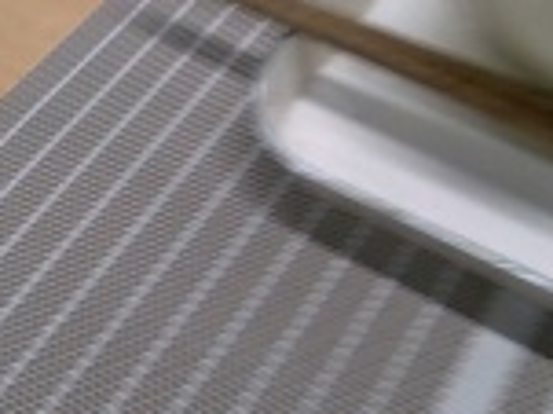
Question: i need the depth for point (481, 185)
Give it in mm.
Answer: Roughly 219 millimetres.

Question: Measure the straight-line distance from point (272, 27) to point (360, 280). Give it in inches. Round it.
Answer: Roughly 4 inches.

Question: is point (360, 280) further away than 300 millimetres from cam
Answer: no

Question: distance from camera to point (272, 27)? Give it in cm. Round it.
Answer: 26 centimetres or so.

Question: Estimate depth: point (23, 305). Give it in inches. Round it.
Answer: Close to 8 inches.

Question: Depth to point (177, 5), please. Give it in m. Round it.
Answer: The depth is 0.26 metres.

